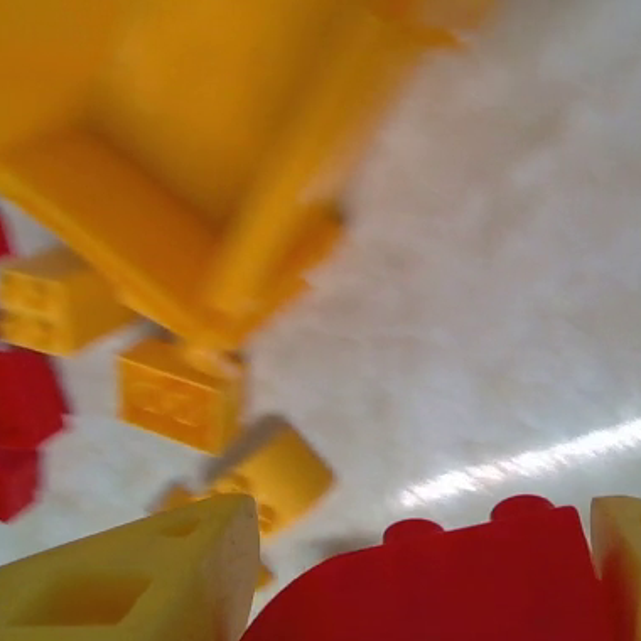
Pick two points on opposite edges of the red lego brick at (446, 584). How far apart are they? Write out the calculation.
Real size ≈ 4.0 cm
Opposite edges: (290, 584), (599, 584)
Size in the image = 599 - 290 = 309 px
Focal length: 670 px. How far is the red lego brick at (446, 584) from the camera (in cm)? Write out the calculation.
Distance from the camera = focal length × real size / size in the image = 670 × 4.0 / 309 = 8.7 cm
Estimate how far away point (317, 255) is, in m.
0.217
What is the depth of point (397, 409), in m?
0.253
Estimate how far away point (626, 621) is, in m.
0.074
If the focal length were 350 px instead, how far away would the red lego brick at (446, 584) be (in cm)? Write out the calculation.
Distance from the camera = focal length × real size / size in the image = 350 × 4.0 / 309 = 4.5 cm
